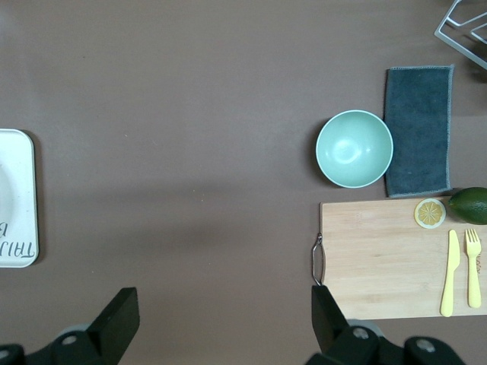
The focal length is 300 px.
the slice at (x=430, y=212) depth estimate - 55.2 cm
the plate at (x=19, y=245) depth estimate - 56.6 cm
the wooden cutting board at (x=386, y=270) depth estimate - 56.4 cm
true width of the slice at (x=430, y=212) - 5.9 cm
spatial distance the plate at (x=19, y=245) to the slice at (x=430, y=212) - 79.1 cm
